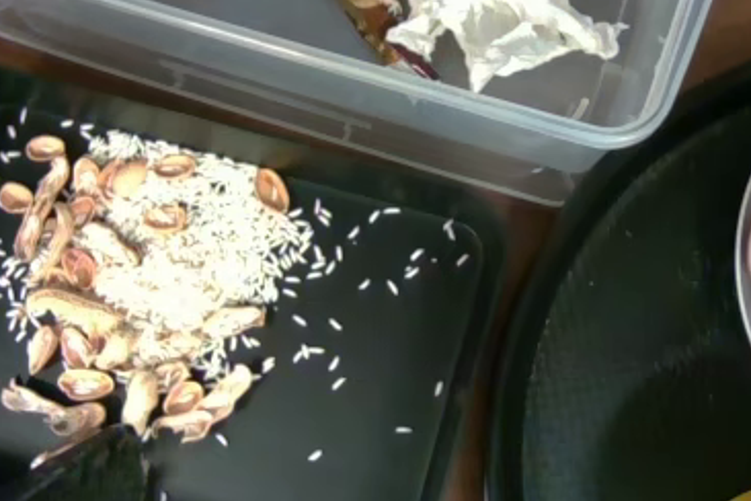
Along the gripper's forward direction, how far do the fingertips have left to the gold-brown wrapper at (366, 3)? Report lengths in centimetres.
22.8 cm

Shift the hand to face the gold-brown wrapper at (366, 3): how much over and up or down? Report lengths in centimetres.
left 4.7 cm; up 3.1 cm

